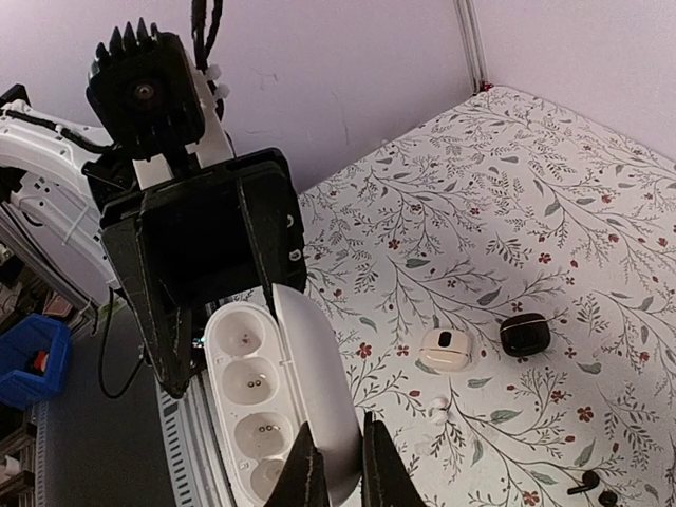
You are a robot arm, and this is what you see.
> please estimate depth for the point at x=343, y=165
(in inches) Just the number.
29.6
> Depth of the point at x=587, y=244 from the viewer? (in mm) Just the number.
382
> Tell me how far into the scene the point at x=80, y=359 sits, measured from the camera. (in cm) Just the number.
58.5
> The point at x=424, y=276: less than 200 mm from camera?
No.
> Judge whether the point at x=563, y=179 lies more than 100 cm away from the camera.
No.
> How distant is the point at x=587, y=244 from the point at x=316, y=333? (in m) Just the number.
0.432
